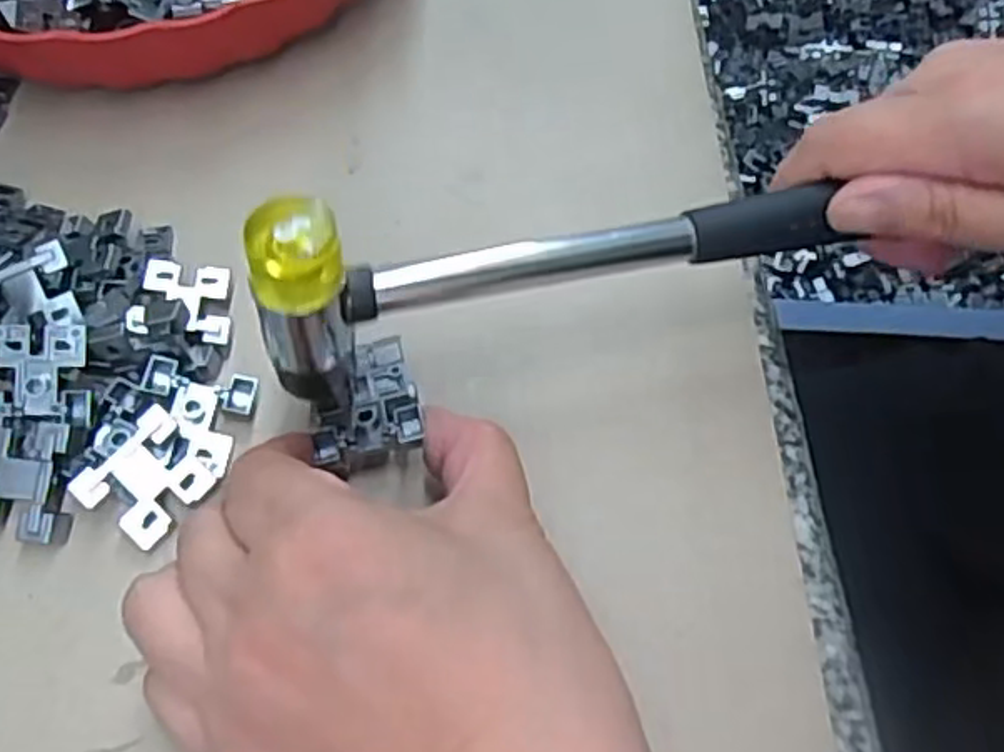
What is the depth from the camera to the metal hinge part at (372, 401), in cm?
27.0
